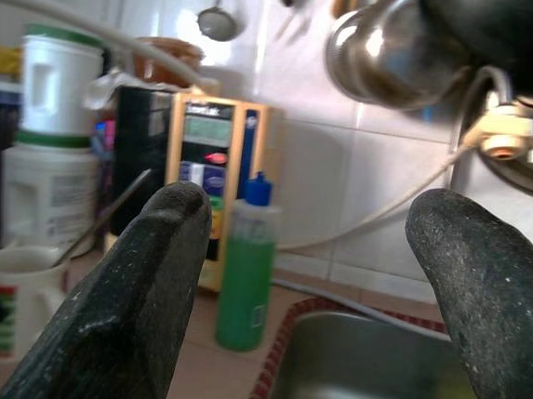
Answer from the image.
The span of the bottle @ (245, 273) from edge to edge is 5.5 centimetres.
The estimated length of the bottle @ (245, 273) is 21.2 centimetres.
